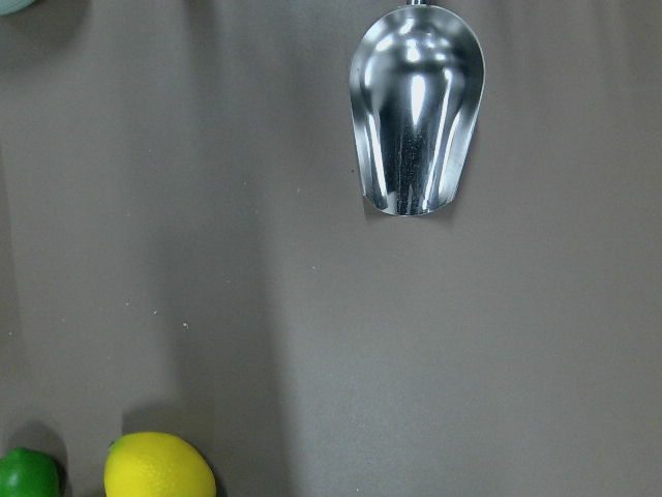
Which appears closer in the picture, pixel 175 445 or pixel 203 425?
pixel 175 445

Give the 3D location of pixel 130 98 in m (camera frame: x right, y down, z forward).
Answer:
(-0.163, -0.120, 0.387)

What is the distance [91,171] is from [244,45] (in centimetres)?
16.1

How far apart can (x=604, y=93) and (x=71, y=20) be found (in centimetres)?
42.9

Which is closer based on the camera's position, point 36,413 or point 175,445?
point 175,445

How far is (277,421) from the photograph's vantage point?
0.387m

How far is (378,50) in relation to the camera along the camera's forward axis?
1.147 ft

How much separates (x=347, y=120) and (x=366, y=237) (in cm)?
9.4

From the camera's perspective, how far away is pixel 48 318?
395 millimetres

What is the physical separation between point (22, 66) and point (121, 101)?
0.089 m

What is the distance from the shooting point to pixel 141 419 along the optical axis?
39.2 centimetres

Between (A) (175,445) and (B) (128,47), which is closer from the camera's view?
(A) (175,445)

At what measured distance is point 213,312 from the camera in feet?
1.273

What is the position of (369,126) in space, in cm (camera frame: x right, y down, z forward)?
(2.8, -9.1, 36.3)

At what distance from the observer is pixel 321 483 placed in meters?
0.387

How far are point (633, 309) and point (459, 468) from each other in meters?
0.186

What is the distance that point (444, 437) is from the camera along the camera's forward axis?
1.252ft

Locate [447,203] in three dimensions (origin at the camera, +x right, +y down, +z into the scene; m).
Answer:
(0.089, -0.034, 0.370)

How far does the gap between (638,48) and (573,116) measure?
72 mm

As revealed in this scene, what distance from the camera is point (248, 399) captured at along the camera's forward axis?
1.273 ft

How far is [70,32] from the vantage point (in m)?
0.389
